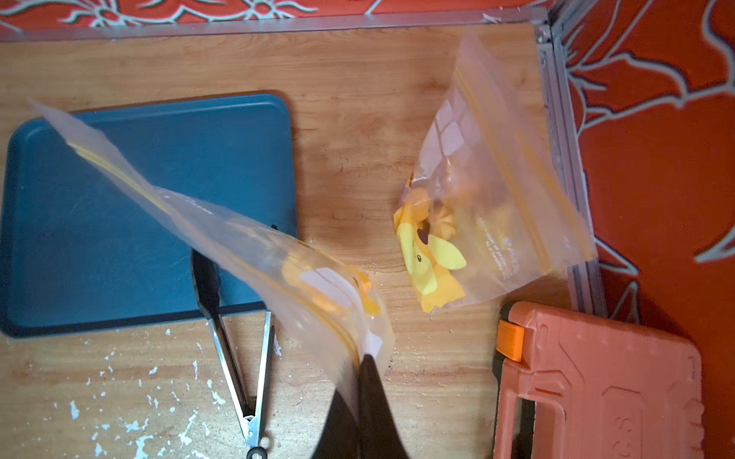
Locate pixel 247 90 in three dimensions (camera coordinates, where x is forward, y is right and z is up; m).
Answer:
(0.370, -0.162, 0.179)

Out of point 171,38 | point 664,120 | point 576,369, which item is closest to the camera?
point 576,369

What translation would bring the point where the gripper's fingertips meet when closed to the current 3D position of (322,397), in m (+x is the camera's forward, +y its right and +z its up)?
(0.221, -0.047, -0.149)

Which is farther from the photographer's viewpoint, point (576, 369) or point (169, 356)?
point (169, 356)

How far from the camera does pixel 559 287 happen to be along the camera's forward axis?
32.7cm

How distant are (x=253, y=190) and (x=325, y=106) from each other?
0.150 metres

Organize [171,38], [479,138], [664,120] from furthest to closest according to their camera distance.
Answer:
[171,38] → [664,120] → [479,138]

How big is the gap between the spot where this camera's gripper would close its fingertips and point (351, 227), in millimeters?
253

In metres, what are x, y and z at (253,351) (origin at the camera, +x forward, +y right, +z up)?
(0.324, -0.133, -0.150)

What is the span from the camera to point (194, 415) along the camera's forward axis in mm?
313

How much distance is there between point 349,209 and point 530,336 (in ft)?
0.801

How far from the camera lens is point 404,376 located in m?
0.317

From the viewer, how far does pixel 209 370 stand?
32.1 centimetres

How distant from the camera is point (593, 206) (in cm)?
38.2

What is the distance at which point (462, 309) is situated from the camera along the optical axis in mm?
328

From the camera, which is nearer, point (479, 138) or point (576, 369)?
point (479, 138)

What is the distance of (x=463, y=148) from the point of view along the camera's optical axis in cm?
21.7

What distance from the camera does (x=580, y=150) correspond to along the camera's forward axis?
15.64 inches

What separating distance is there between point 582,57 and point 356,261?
1.450 ft

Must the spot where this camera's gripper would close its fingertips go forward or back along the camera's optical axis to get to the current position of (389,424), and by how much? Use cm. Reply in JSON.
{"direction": "back", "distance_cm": 3.1}

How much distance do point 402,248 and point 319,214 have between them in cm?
11.8

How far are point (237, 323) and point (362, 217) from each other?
20.4 centimetres

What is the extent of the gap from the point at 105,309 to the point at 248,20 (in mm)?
426

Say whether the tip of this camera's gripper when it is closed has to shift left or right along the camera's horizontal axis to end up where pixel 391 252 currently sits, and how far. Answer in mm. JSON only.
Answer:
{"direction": "right", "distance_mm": 41}

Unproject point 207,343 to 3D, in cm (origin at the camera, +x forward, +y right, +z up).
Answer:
(32.5, -19.2, -14.1)

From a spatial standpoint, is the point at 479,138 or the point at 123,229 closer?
the point at 479,138

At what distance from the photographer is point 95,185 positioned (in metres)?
0.347
